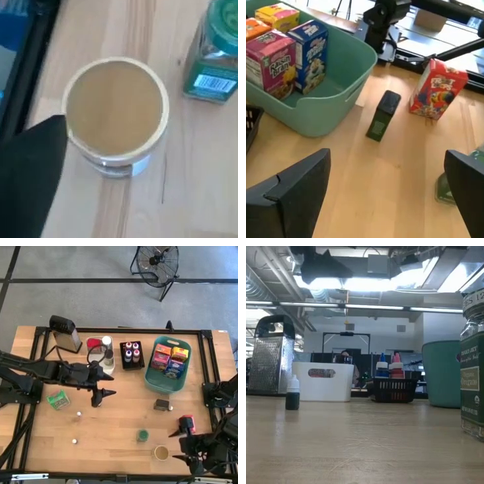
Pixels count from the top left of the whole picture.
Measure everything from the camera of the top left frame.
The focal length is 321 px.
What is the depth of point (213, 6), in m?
0.204
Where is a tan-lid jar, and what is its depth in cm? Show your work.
Pixel: (116, 114)
Edges: (76, 72), (154, 149)
Size in pixels = sqrt((154 - 76)**2 + (149 - 72)**2) = 110 px
True size ~ 5.9 cm
Depth = focal length * true size / size in pixels = 321 * 5.9 / 110 = 17.2 cm
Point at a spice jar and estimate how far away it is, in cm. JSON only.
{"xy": [228, 46], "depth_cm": 19.9}
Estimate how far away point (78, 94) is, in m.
0.173
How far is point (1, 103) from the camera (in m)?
0.282
